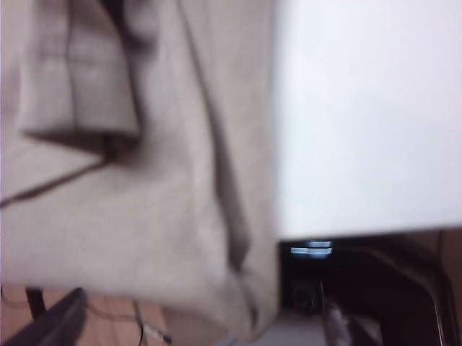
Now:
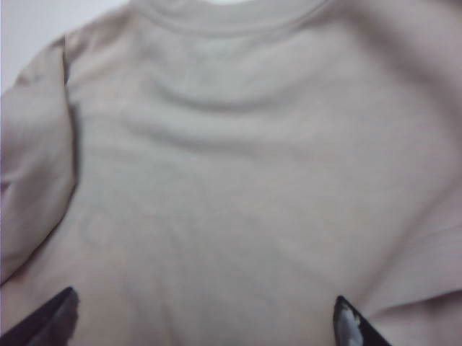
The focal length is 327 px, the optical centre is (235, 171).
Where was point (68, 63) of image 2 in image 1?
out of view
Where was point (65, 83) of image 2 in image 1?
out of view
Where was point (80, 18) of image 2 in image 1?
out of view
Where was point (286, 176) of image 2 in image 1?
out of view
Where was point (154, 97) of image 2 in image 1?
out of view
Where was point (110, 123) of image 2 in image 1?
out of view
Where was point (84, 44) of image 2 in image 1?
out of view
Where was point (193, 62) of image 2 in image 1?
out of view
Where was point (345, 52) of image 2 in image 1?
out of view
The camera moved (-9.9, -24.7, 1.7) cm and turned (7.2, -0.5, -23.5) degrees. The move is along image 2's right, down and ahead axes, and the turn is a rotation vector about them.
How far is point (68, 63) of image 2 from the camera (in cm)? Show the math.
Match in image 1: out of view, so can't triangulate
Depth by eye ≈ 34.0 cm
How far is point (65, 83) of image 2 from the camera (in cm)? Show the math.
Match in image 1: out of view, so can't triangulate
Depth by eye ≈ 34.0 cm
